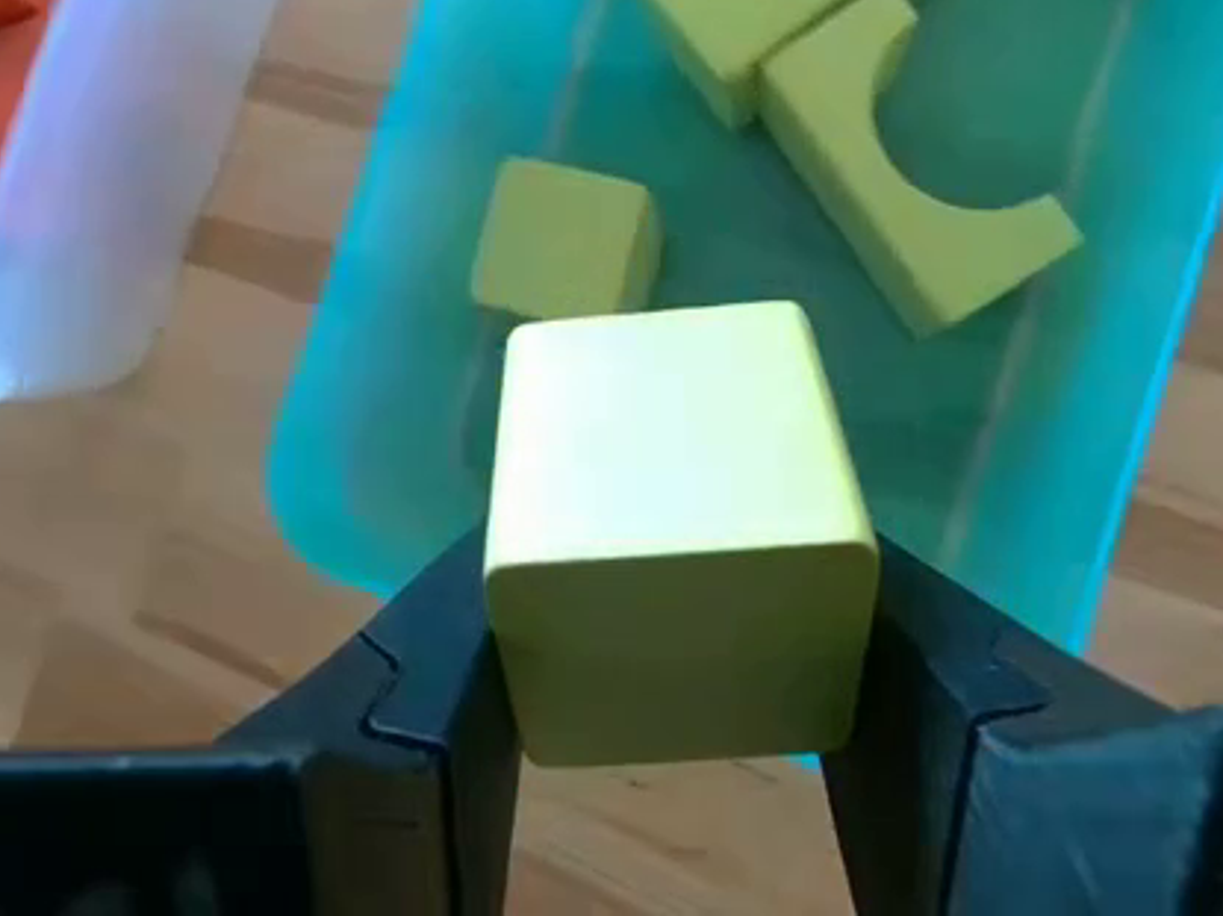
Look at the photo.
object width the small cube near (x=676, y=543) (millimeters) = 30
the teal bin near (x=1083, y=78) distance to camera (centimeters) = 19.8
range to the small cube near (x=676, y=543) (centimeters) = 7.5
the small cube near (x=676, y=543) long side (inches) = 1.7
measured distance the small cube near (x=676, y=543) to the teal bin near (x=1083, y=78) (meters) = 0.176
